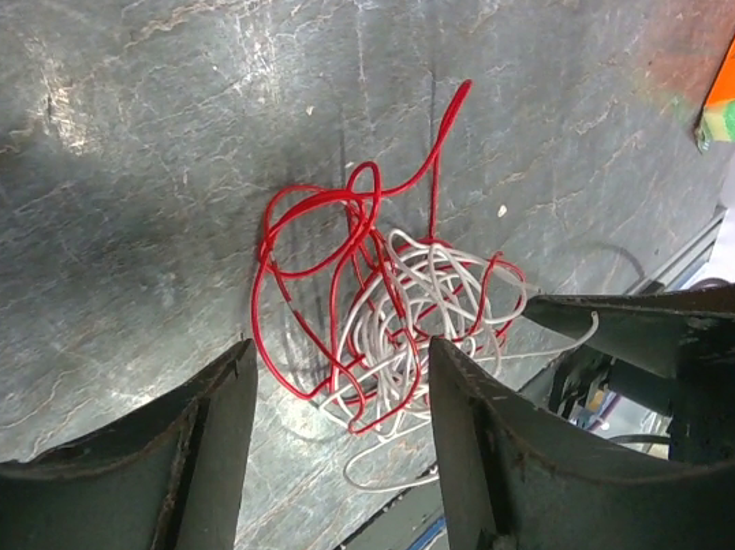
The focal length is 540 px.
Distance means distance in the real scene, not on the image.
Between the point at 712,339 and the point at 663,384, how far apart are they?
26.2 centimetres

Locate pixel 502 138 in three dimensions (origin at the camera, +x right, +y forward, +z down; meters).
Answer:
(0.060, 0.243, -0.061)

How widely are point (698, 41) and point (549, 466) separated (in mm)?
424

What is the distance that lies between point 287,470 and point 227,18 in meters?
0.166

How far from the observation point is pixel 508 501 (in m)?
0.075

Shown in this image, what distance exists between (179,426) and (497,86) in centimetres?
19.4

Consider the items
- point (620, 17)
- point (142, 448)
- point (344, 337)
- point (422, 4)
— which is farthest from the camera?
point (620, 17)

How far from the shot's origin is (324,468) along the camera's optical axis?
0.234 meters

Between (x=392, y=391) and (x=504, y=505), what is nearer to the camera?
(x=504, y=505)

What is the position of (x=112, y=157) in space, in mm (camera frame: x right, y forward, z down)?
(-60, 124, -28)

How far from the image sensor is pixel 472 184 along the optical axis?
23.9cm

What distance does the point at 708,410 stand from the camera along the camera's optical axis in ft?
0.696

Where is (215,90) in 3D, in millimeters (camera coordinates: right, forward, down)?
(-39, 137, -47)

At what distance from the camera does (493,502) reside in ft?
0.271

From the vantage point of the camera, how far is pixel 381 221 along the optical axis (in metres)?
0.203

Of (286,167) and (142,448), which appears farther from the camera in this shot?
(286,167)

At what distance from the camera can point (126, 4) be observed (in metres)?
0.115

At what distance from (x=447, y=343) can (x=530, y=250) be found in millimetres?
183

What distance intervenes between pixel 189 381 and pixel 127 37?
7.7 cm

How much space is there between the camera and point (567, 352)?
16.32 inches

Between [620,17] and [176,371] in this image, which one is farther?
[620,17]

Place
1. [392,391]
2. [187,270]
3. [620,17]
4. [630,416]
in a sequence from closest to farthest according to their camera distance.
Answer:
[187,270]
[392,391]
[620,17]
[630,416]

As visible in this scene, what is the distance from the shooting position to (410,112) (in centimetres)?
19.3
